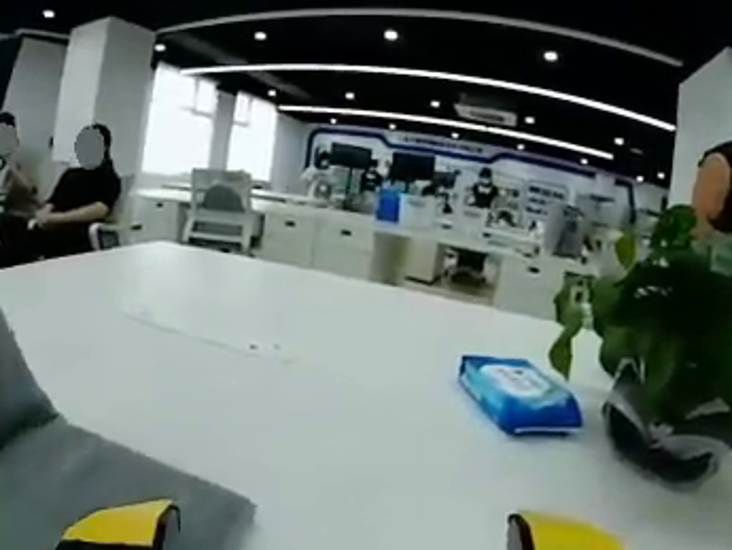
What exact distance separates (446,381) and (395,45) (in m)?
4.725

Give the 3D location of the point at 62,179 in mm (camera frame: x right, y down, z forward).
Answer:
(-1671, -564, 2036)

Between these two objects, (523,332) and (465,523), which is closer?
(465,523)

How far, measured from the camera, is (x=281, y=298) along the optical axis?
86.8 centimetres

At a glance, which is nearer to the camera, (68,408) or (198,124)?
(68,408)

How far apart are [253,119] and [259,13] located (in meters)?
2.039

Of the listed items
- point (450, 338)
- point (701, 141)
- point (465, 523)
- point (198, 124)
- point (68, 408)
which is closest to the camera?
point (465, 523)

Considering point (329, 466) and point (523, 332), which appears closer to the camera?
point (329, 466)

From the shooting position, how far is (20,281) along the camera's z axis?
69.3 cm

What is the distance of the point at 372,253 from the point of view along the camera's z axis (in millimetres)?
2780

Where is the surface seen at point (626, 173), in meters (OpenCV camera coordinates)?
(3.559, -1.425, 5.252)

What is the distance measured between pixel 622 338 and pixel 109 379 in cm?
56.4

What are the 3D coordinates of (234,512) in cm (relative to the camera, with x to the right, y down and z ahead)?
(-9.1, 16.7, 27.3)

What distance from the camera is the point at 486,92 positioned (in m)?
5.301

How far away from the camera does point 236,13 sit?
3.597m

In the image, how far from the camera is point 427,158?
5.470m

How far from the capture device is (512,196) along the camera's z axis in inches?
218.24

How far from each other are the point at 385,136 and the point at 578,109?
262.1 cm

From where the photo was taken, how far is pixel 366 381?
0.551 meters

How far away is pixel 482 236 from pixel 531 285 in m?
0.722

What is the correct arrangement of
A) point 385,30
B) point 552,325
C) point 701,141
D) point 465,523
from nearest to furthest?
point 465,523
point 552,325
point 701,141
point 385,30

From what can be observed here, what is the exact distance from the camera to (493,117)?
5.365m

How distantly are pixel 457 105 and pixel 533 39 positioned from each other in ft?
5.655
